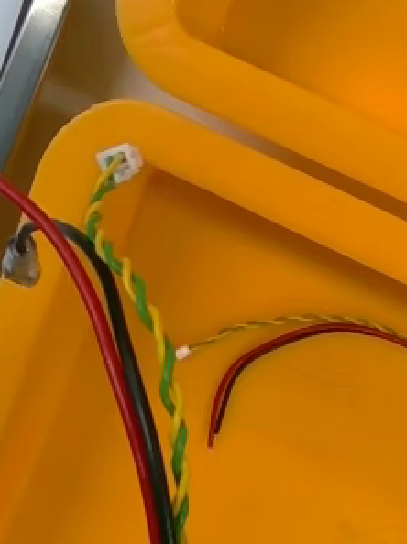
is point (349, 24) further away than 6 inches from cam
yes
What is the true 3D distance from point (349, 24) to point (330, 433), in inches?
It's about 5.7 inches.
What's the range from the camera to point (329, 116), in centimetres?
Somewhere near 19.3 centimetres.
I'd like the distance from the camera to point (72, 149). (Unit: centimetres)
About 20.3 centimetres from the camera.
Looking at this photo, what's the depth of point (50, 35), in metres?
It's roughly 0.235 metres from the lens.
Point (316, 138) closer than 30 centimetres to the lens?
yes
